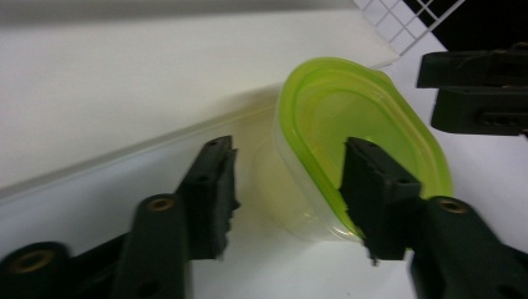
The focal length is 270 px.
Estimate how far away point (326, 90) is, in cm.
14.7
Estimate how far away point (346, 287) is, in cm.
15.9
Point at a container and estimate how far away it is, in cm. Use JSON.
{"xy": [330, 111], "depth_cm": 14.7}
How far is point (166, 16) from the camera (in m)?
0.177
